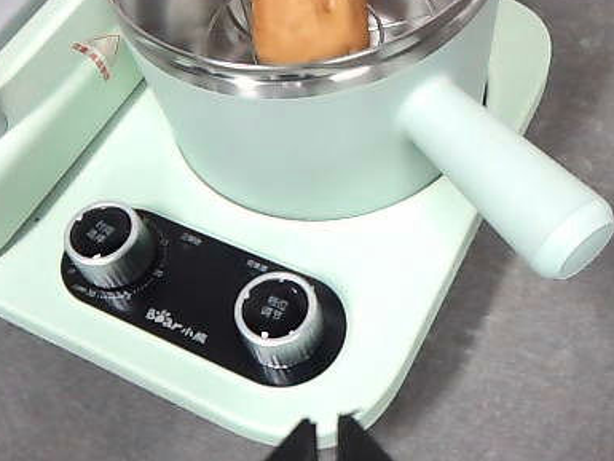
The image puts the small steamer at (327, 128) at a depth of 26.8 cm.
The scene depth at the spot at (370, 287) is 29.9 cm.
Seen from the camera, the spot at (590, 85) lies at a depth of 41.5 cm.
